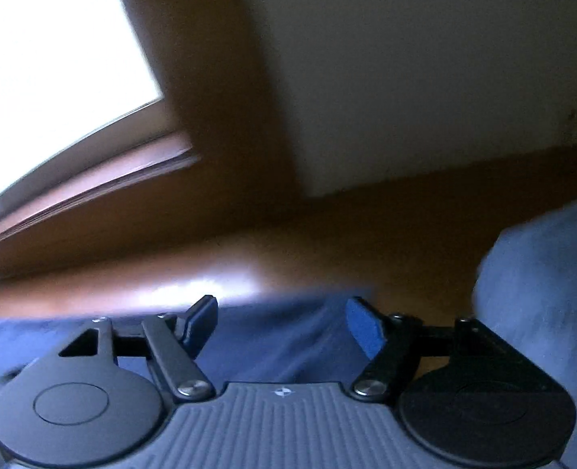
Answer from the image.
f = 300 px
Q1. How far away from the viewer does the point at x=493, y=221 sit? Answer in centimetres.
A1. 21.6

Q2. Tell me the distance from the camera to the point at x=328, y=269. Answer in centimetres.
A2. 21.1

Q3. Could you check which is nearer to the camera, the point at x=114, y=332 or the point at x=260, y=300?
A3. point at x=114, y=332

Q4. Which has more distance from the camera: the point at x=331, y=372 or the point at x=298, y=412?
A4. point at x=331, y=372

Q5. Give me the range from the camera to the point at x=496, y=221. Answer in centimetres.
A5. 21.6

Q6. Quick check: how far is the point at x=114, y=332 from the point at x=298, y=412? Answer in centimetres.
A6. 6.5

